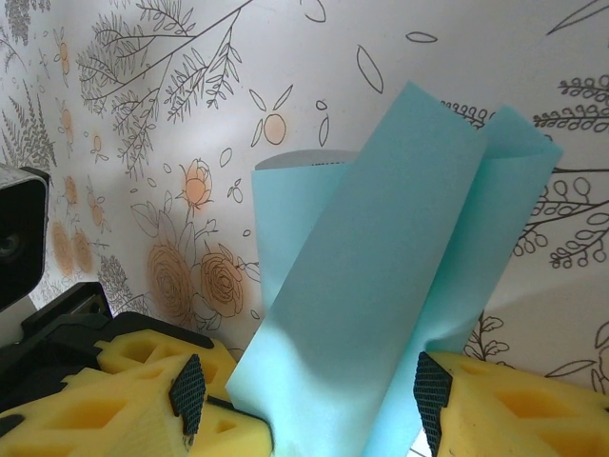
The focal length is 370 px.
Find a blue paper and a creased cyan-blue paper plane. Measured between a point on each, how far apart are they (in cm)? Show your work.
Blue paper: at (520, 157), depth: about 7.0 cm
Creased cyan-blue paper plane: at (316, 368), depth: about 9.9 cm
Difference across the image: about 6.3 cm
Depth difference = 9.9 - 7.0 = 2.9 cm
Total distance = sqrt(difference across the image^2 + depth difference^2) = sqrt(6.3^2 + 2.9^2) = 6.9 cm
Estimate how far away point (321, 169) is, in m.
0.092
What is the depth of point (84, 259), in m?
0.240
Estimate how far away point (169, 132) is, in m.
0.150
